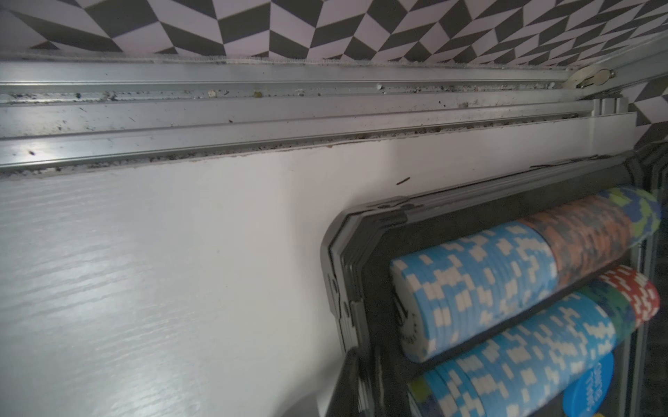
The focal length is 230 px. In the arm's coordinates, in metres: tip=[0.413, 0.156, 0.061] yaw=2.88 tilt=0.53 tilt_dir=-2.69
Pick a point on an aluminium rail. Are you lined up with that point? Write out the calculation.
Aluminium rail: pixel (253, 119)
Going straight down, the gripper lands at: (316, 304)
Offset right in the picture ≈ -0.025 m
Offset up in the picture ≈ 0.096 m
Picture right, in the arm's axes = (cos(yaw), sin(yaw)) = (cos(2.88), sin(2.88)) = (-0.966, 0.259)
Picture up, in the arm's axes = (-sin(yaw), cos(yaw)) = (-0.259, -0.966)
Move = offset right × picture right + offset up × picture up = -0.025 × (-0.966, 0.259) + 0.096 × (-0.259, -0.966) = (-0.001, -0.099) m
Goal = tip + move = (0.413, 0.156) + (-0.001, -0.099) = (0.412, 0.057) m
Distance to move = √((-0.001)² + (-0.099)²) = 0.099 m
Lined up (within 0.02 m)? 0.099 ≥ 0.02, so no
